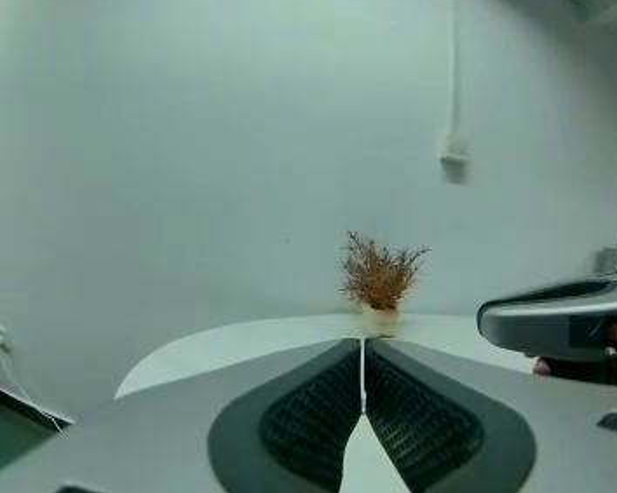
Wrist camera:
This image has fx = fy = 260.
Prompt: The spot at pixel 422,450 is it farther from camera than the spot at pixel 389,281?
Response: No.

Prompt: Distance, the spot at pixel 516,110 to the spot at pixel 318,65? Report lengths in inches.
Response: 32.4 in.

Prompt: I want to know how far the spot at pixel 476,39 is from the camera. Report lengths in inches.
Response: 28.2 in.

